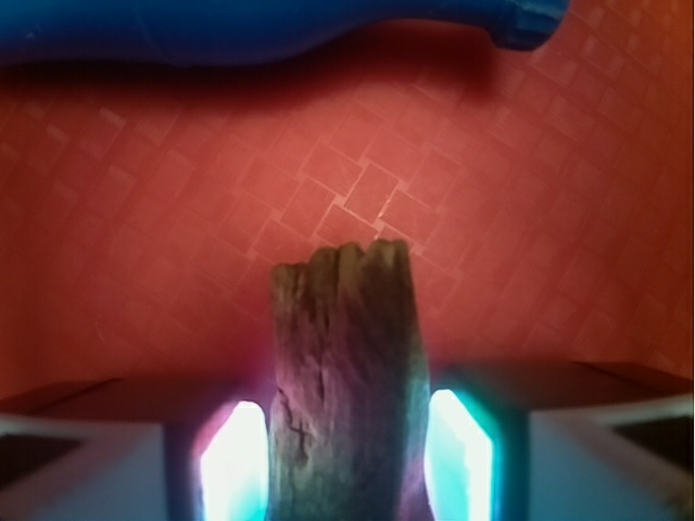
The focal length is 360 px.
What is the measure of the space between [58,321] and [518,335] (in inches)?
3.44

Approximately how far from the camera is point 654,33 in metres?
0.07

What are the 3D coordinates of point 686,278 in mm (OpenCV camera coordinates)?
(75, 3, 68)

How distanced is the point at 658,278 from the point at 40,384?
0.12m

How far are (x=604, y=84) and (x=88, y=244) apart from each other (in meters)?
0.11

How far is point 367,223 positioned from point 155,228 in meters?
0.04

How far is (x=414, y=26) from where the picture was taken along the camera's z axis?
0.07m

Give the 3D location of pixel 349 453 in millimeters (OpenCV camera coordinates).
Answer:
(3, 32, 60)

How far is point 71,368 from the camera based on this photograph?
0.07 metres

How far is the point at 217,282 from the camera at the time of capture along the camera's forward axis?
0.216 feet

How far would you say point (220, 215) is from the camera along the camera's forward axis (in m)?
0.07

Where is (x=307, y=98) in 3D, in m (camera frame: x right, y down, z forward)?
(-0.004, -0.032, 0.067)

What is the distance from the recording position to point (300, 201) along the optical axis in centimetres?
6.7

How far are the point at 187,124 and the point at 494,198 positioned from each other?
0.06 m

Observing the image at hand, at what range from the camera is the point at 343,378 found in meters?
0.06

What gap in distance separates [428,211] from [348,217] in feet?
0.05

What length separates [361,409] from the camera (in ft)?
0.20

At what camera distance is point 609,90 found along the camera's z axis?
6.8 centimetres
